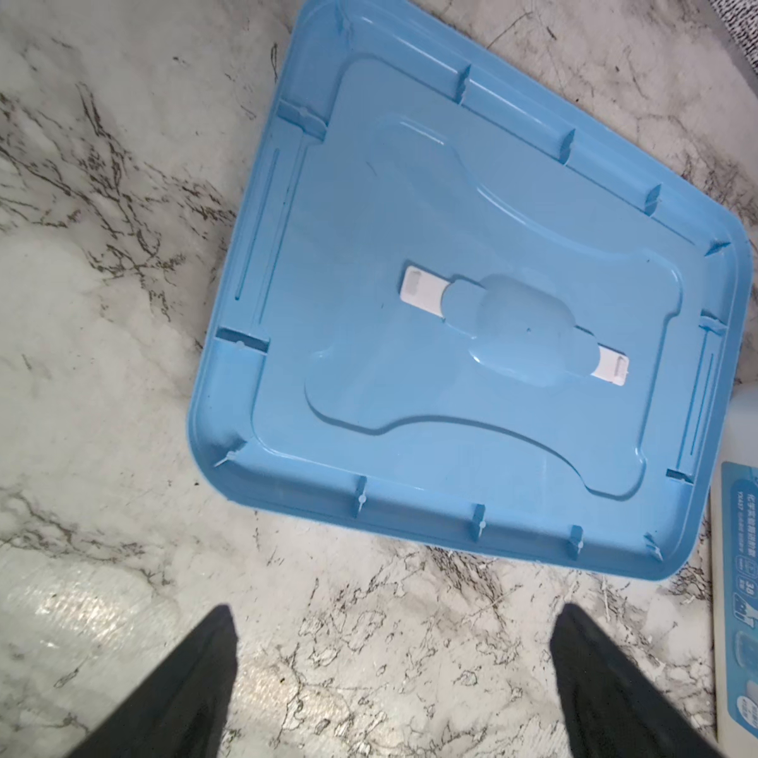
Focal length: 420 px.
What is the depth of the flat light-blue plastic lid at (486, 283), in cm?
22.3
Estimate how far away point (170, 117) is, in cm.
19.5
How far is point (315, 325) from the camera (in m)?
0.215
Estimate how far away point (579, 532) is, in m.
0.275
